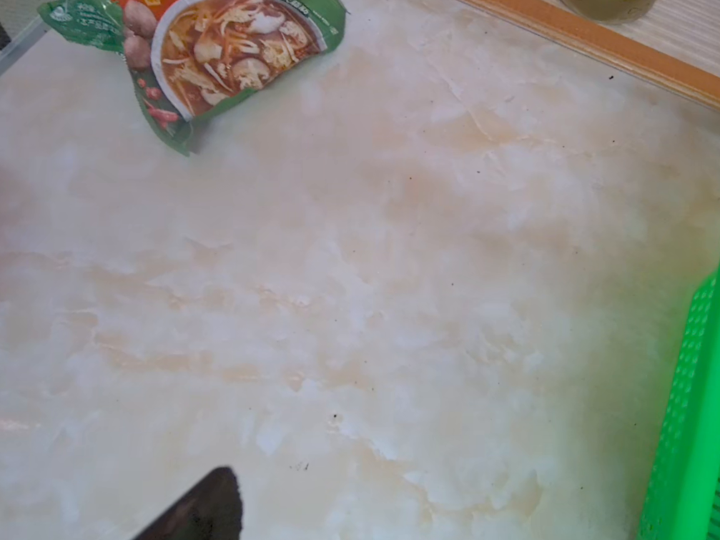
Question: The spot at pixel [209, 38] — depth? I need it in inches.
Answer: The camera is 12.2 in from the spot at pixel [209, 38].

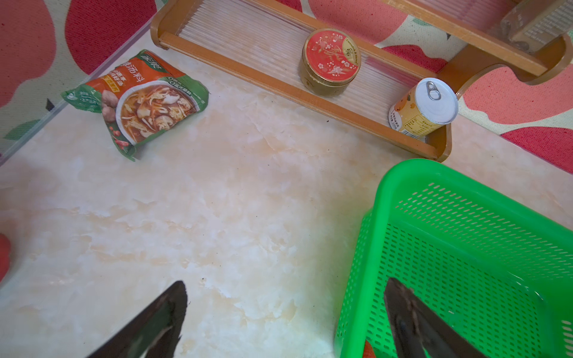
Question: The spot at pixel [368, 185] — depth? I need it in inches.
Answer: The camera is 12.4 in from the spot at pixel [368, 185].

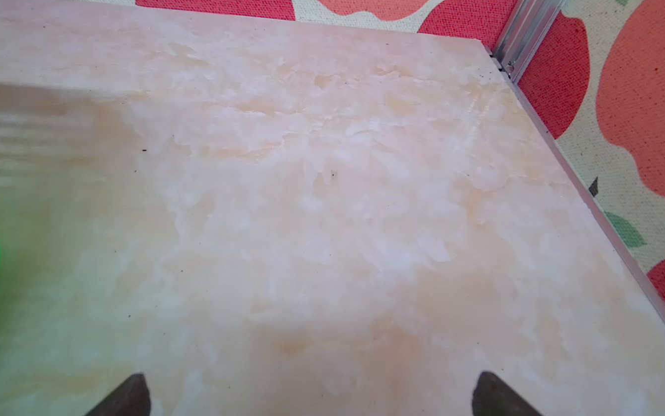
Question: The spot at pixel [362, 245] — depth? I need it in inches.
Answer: The camera is 8.3 in from the spot at pixel [362, 245].

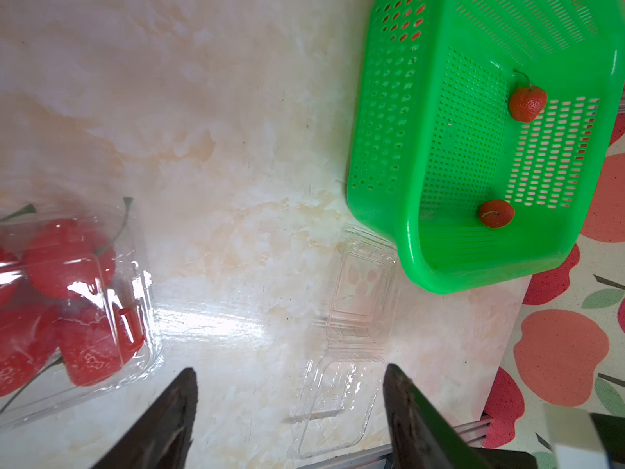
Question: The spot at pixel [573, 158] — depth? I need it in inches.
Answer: The camera is 14.8 in from the spot at pixel [573, 158].

